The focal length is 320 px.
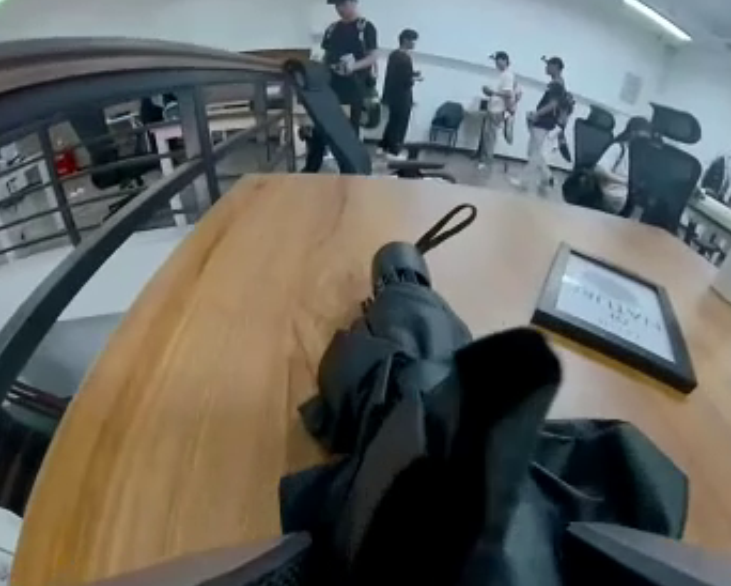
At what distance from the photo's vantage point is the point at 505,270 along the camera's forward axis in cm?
32.8

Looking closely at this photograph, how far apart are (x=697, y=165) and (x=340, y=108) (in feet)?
5.81

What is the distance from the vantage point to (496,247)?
38.0cm

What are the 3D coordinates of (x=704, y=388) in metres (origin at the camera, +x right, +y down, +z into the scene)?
(0.301, 0.067, 0.183)

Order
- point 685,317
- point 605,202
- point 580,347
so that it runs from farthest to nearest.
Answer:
point 605,202 > point 685,317 > point 580,347

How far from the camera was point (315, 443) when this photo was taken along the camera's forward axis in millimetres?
156

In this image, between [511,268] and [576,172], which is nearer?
[511,268]

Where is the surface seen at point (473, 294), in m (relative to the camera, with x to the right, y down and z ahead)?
(0.096, -0.001, 0.284)

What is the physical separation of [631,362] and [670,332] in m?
0.09

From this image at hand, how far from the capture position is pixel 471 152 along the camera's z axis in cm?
521.7

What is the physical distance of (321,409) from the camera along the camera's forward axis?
0.16m

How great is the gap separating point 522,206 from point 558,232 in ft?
0.36

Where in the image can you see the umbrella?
[415, 353]

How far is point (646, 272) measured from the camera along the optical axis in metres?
0.38

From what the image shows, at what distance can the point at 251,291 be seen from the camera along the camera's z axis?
0.28 m

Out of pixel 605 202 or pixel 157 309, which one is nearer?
pixel 157 309

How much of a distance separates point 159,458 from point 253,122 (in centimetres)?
211.1

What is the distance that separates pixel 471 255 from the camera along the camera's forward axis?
1.160 ft
